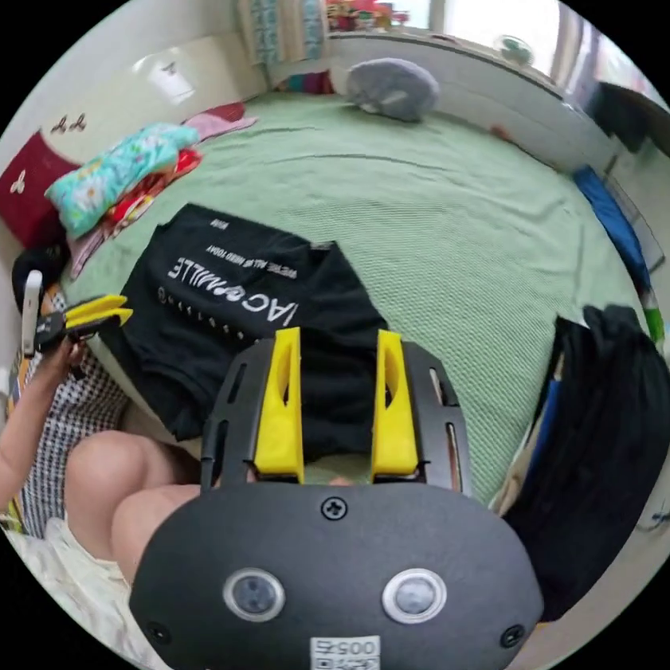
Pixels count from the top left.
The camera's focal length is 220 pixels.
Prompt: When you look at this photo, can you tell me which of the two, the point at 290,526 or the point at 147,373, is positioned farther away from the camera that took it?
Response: the point at 147,373

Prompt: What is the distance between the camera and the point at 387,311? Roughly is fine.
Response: 10 inches

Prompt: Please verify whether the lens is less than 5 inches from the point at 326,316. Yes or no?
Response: no

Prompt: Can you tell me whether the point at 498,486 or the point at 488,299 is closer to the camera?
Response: the point at 498,486

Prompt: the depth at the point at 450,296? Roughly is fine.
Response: 10 inches

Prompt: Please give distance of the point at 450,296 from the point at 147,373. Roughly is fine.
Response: 17 inches

